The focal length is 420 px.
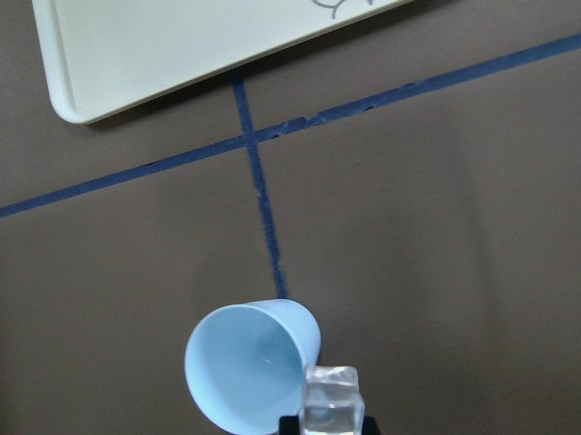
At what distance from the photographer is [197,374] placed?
0.871ft

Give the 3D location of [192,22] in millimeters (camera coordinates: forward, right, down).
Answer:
(354, -84, -164)

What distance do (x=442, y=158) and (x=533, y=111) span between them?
65mm

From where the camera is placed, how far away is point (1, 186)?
1.350 ft

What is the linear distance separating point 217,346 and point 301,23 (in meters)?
0.249

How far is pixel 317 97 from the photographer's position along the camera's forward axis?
1.060 ft

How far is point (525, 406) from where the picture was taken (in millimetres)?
277

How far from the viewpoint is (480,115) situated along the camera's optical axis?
29.0 cm

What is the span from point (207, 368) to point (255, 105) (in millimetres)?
201

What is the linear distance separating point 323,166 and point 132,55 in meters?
0.201

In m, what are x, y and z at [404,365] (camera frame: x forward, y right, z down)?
(0.300, 0.081, 0.107)

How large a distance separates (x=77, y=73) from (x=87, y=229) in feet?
0.475

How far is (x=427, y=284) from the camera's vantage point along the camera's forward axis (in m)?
0.297

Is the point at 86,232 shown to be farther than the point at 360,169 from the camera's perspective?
Yes

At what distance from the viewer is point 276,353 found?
12.48 inches

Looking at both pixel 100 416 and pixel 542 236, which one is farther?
pixel 100 416

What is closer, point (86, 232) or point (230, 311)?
point (230, 311)

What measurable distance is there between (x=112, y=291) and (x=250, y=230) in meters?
0.142

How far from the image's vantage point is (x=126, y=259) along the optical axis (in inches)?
14.50

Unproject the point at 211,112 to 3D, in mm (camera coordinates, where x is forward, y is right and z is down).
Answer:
(348, -67, -86)

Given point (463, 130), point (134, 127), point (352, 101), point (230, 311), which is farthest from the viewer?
point (134, 127)

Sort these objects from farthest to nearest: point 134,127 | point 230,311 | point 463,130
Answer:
point 134,127
point 463,130
point 230,311

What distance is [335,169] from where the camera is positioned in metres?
0.318
